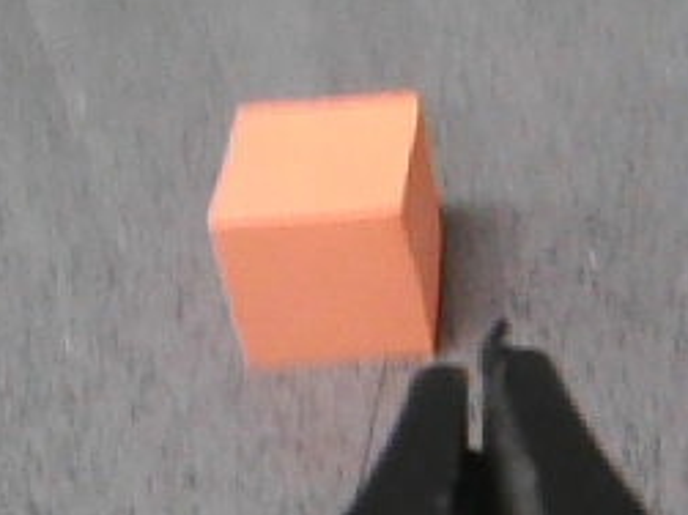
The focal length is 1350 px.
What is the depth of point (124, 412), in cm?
41.9
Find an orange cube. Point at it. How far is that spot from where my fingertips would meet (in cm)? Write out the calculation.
Where the fingertips would meet: at (494, 458), depth ≈ 11.7 cm
Orange cube: at (324, 223), depth ≈ 39.3 cm
Ahead = object depth - fingertip depth = 39.3 - 11.7 = 27.6 cm
Right of the fingertips ≈ -4.2 cm
Down from the fingertips ≈ 0.7 cm
Distance = √(ahead² + right² + down²) = √(27.6² + (-4.2)² + 0.7²) = 27.9 cm
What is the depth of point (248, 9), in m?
0.62
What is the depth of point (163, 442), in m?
0.41
